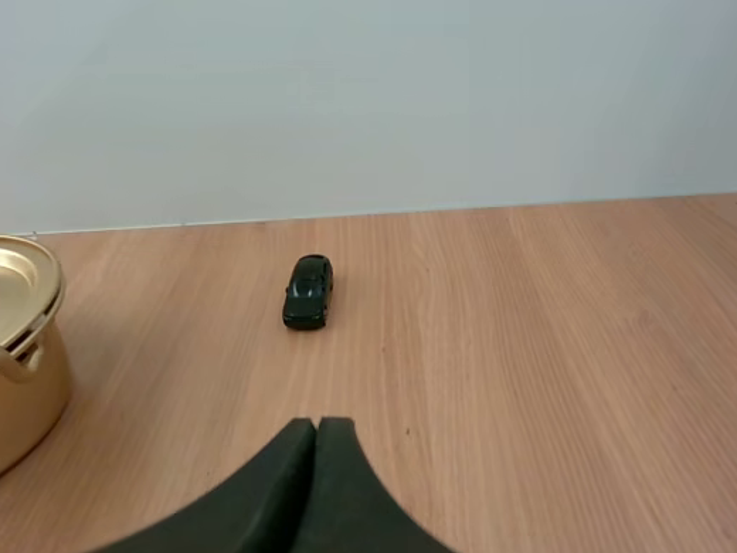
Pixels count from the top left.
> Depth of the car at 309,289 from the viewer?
Looks like 366 mm.
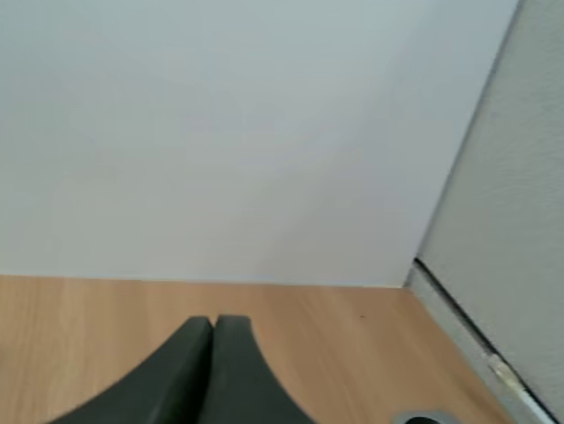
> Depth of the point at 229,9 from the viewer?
Looks like 452 mm.
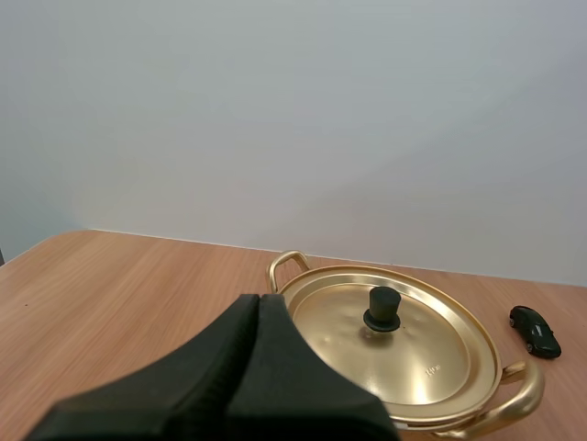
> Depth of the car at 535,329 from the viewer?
Looks like 375 mm.
